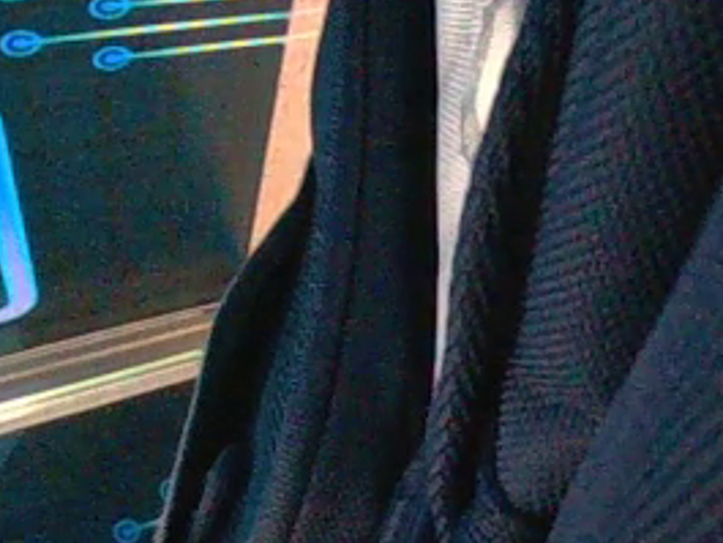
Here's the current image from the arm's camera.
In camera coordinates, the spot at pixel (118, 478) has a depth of 31.4 in.
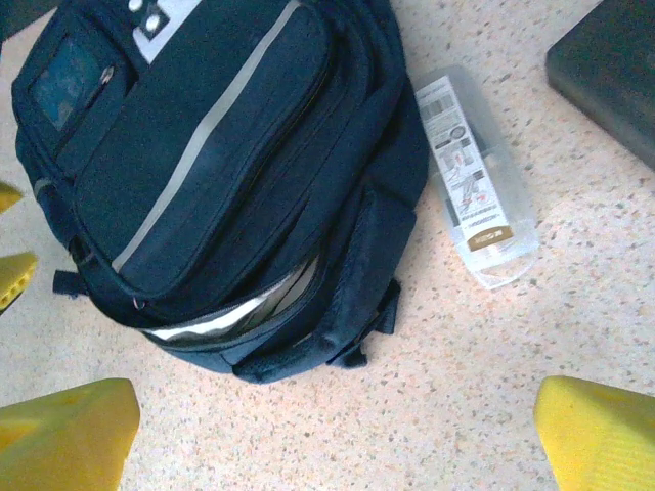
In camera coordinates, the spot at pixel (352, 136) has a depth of 9.0 in.
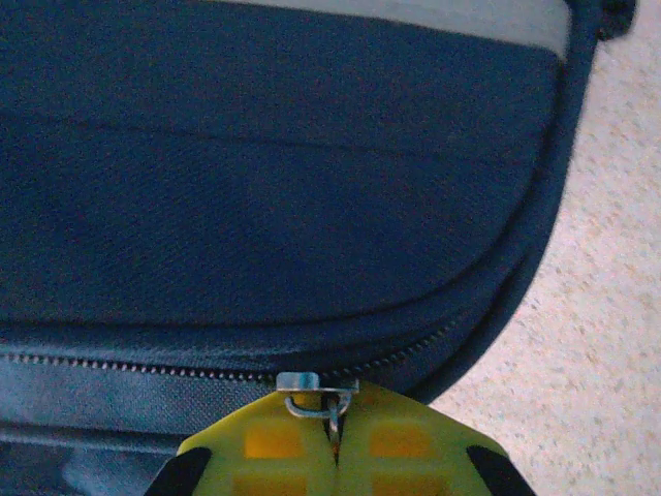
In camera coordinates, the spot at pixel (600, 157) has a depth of 8.7 in.
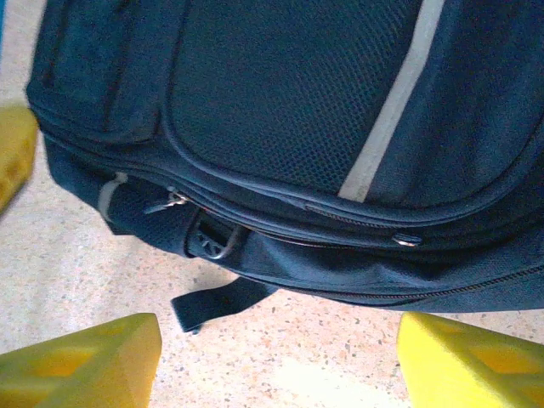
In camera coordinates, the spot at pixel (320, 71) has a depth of 5.1 in.
